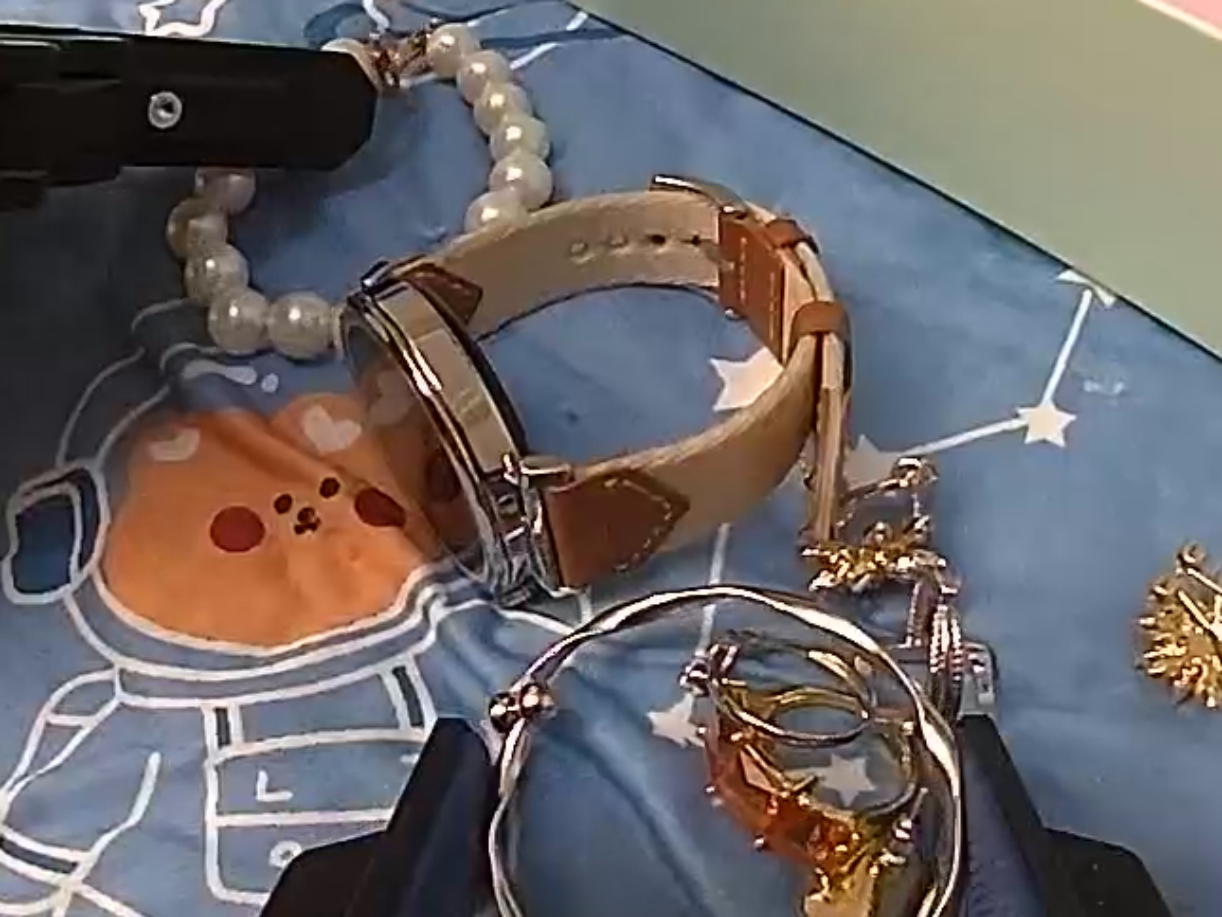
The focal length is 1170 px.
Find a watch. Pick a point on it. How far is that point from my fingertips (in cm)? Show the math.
Where the fingertips would meet: at (717, 763), depth ≈ 12.9 cm
Watch: at (525, 523), depth ≈ 12.7 cm
Forward = object depth - fingertip depth = 12.7 - 12.9 = -0.2 cm
Right of the fingertips ≈ -2.1 cm
Down from the fingertips ≈ -2.7 cm
Total distance = √(forward² + right² + down²) = √((-0.2)² + (-2.1)² + (-2.7)²) = 3.4 cm
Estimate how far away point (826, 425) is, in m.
0.14
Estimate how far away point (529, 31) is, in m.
0.21
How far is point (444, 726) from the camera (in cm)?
11.5
